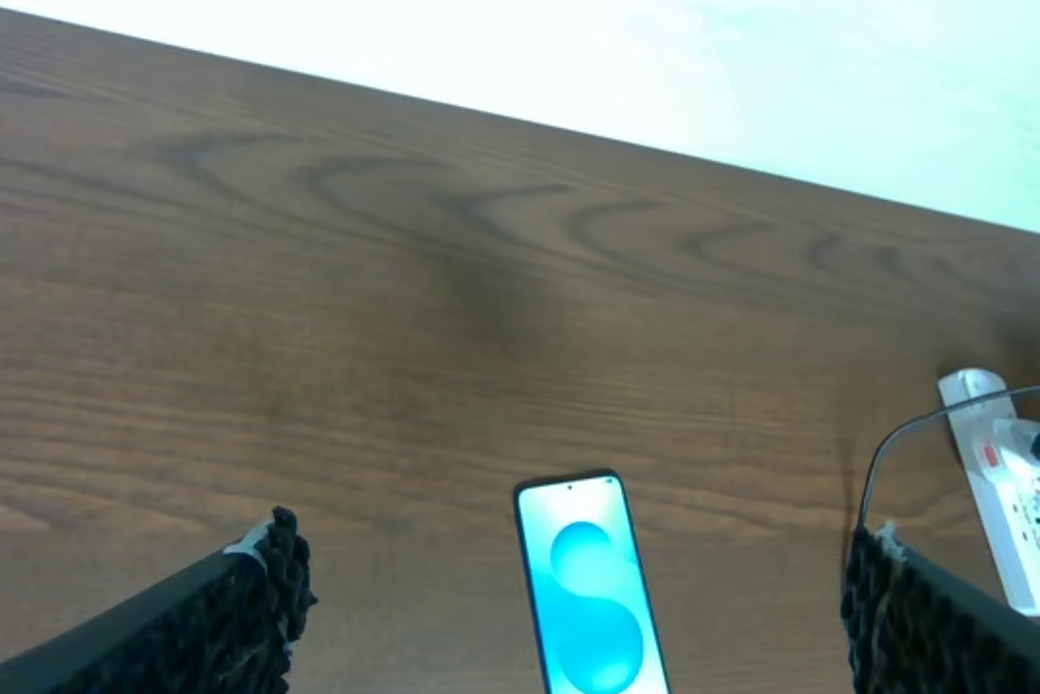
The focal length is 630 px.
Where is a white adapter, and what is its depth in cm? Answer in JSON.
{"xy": [1006, 472], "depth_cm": 50.5}
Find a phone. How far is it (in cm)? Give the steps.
Pixel: (601, 654)
Edge pixels: (531, 599), (644, 579)
Span in pixels = sqrt((644 - 531)^2 + (599 - 579)^2) = 115 px
Real span: about 7.5 cm
Depth = focal length * real span / span in pixels = 630 * 7.5 / 115 = 41.1 cm
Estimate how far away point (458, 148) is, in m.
0.515
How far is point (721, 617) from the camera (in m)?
0.422
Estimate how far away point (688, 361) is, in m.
0.502
